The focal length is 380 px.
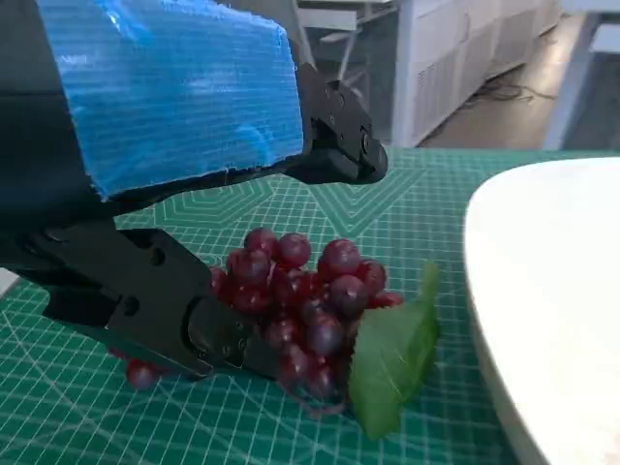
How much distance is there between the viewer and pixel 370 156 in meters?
0.14

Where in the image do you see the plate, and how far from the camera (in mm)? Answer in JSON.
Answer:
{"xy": [552, 292], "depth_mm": 225}

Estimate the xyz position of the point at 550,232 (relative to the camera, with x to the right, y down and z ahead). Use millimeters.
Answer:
(152, -2, 236)

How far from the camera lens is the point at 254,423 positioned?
0.585ft

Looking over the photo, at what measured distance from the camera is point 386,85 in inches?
65.70

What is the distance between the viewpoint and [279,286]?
7.16 inches

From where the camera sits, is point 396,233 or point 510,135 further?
point 510,135

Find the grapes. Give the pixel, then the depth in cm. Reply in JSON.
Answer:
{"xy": [301, 305], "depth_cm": 17.8}

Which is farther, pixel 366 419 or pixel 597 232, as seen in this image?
pixel 597 232

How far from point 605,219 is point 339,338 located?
19.8cm

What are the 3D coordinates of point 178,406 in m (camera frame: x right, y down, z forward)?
(-0.065, 0.085, 0.188)

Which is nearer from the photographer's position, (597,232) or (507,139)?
(597,232)

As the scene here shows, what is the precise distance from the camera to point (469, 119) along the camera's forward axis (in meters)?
2.33

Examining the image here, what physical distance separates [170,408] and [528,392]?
0.16 meters

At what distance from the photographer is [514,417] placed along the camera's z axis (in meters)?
0.14

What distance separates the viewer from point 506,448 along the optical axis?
16.2cm

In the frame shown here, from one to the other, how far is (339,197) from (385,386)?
189mm

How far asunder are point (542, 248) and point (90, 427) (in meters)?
0.27

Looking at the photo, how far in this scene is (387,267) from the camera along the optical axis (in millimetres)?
253
